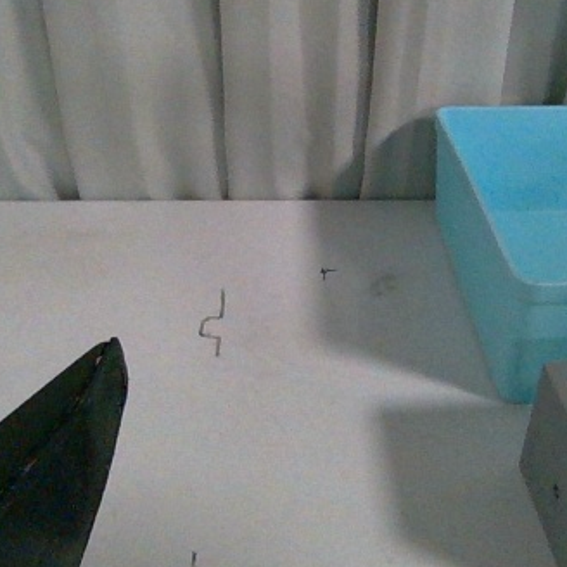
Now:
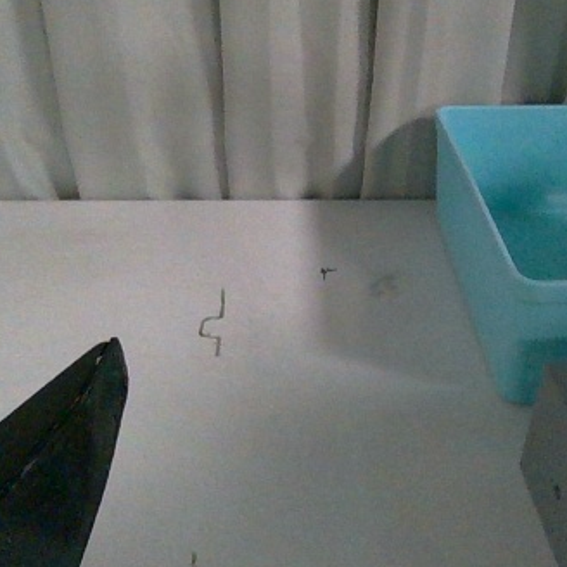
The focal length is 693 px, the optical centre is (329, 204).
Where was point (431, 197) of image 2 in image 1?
[430, 198]
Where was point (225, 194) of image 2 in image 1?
[225, 194]
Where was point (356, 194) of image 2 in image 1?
[356, 194]
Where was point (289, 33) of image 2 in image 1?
[289, 34]
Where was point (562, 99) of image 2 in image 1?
[562, 99]
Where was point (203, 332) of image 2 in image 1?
[202, 332]
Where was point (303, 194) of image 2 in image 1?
[303, 194]
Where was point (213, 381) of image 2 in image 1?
[213, 381]
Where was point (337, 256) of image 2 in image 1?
[337, 256]
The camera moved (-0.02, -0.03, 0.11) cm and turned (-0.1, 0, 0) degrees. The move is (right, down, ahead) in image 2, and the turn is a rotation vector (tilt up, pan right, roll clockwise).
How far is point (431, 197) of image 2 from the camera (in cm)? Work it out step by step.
In image 1: (430, 198)
Lens distortion: small
Without the rotation = (430, 198) rotated by (0.1, 0, 0) degrees = (430, 197)
Parallax in x = 430 - 431 = -1 px, too small to triangulate
Depth by eye ~ 63.6 cm
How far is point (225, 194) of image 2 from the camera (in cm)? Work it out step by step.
In image 1: (225, 194)
Lens distortion: small
Without the rotation = (225, 194) rotated by (0.1, 0, 0) degrees = (225, 193)
Parallax in y = 193 - 194 = -1 px, too small to triangulate
Depth by eye ~ 63.1 cm
